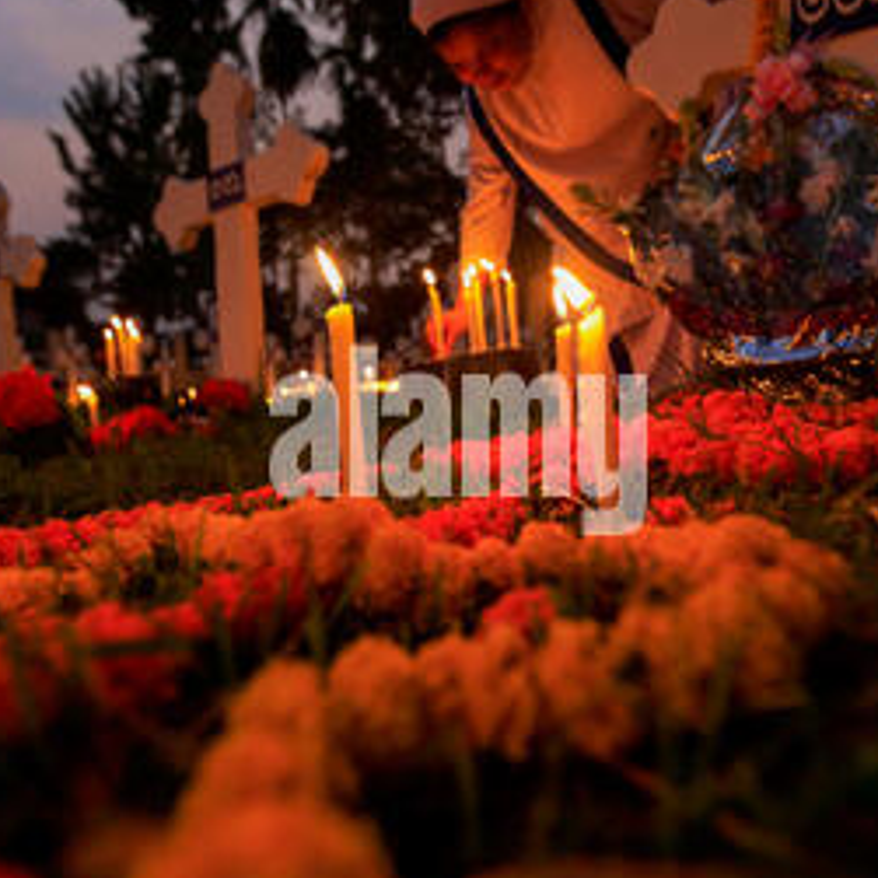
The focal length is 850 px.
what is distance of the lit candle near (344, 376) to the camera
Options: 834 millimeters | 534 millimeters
534 millimeters
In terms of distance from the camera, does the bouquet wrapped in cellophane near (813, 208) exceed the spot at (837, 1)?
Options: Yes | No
No
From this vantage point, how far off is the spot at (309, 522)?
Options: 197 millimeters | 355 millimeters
355 millimeters
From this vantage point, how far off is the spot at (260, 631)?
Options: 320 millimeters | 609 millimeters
320 millimeters
